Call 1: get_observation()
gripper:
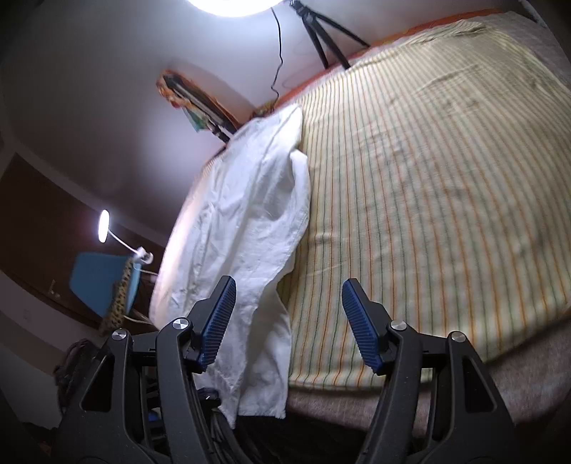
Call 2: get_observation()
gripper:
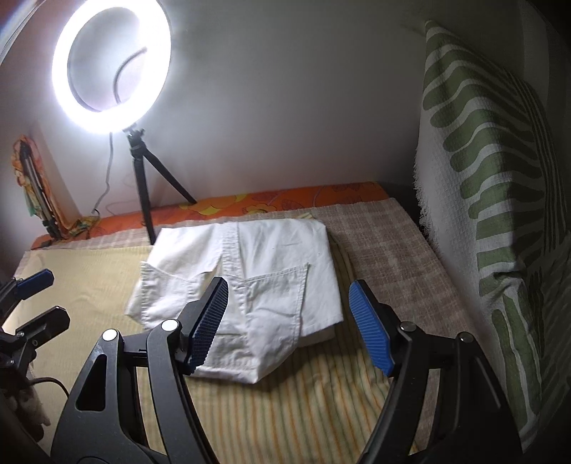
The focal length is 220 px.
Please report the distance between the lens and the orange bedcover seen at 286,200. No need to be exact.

0.44 m

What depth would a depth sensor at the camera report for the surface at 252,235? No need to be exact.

0.30 m

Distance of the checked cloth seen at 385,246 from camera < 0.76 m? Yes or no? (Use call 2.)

yes

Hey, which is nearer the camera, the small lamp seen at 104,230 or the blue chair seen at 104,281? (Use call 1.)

the small lamp

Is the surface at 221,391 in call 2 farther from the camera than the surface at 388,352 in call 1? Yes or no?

yes

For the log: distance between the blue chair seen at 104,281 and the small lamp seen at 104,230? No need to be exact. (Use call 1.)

0.63 m

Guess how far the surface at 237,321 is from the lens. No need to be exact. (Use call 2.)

0.21 m

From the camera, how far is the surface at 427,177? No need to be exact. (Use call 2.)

0.34 m

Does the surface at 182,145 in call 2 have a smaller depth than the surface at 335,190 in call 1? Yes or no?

no

